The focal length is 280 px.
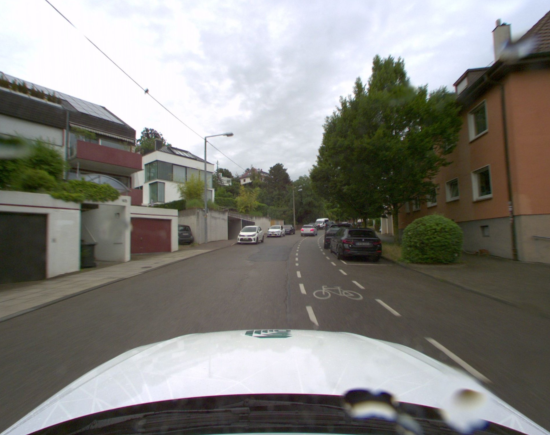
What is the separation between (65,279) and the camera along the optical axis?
26.0ft

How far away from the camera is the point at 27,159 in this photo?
986cm

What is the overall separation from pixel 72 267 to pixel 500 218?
16.8 meters

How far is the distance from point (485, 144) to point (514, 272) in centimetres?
684

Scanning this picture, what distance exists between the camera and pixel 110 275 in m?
8.34

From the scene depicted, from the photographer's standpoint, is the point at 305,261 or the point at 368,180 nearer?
the point at 305,261

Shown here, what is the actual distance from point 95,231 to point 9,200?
6548 mm

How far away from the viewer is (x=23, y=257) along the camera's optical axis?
8.39 metres

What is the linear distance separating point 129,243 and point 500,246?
1614cm

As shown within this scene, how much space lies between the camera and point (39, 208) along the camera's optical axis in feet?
28.5

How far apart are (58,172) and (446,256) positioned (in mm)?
15162

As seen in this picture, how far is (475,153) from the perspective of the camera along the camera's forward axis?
1374 centimetres

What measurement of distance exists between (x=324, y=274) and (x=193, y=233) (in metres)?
15.2

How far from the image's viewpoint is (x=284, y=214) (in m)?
79.4

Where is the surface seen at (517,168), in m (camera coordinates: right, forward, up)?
(9.27, 11.16, 1.83)

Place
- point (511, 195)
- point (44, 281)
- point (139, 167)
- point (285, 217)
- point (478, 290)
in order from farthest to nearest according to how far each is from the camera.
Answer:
point (285, 217)
point (139, 167)
point (511, 195)
point (44, 281)
point (478, 290)

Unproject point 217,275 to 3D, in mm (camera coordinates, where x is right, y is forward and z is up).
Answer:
(-1837, 8624, -1780)

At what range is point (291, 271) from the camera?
30.6ft

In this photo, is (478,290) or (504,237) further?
(504,237)

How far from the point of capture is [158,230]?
16927 mm

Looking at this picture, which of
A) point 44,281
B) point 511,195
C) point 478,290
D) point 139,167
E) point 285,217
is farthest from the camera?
point 285,217

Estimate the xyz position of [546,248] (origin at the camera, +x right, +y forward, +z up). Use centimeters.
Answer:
(1008, 1084, -115)

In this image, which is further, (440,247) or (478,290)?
(440,247)
